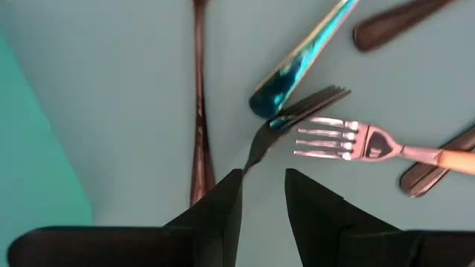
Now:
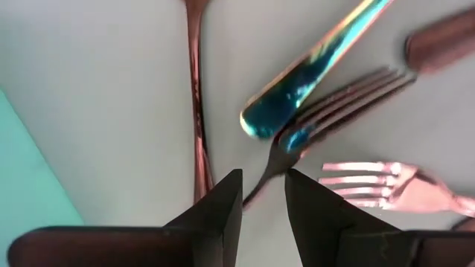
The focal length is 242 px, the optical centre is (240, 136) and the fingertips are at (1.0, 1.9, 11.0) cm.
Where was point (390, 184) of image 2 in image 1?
[351, 139]
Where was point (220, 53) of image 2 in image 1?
[219, 47]
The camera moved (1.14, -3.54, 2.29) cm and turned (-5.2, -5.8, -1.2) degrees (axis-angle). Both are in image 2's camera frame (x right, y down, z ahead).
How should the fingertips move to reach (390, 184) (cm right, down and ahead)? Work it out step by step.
In image 1: (351, 139)
Lens distortion: small
With the camera's turn undone = (351, 139) rotated by (5.2, 5.8, 1.2) degrees = (383, 119)
Shift in y = 119 - 184 = -65 px
Pixels from centre = 119 - 136 = -17 px
Depth = (focal length × move down - pixels from centre × move ahead) / shift = (242 × (-3.54) - (-17) × 2.29) / (-65) = (-856.68 - (-38.93)) / (-65) = -817.75 / (-65) = 12.6 cm
Right of the camera = (x - centre x) × depth / focal length = (390 - 240) × 12.6 / 242 = 7.8 cm
Down from the camera = (y - centre y) × depth / focal length = (184 - 136) × 12.6 / 242 = 2.5 cm
Offset = (right, down, depth) - fingertips = (7.8, 2.5, 12.6) - (1.0, 1.9, 11.0) = (6.8, 0.6, 1.6) cm
Between the fingers? no
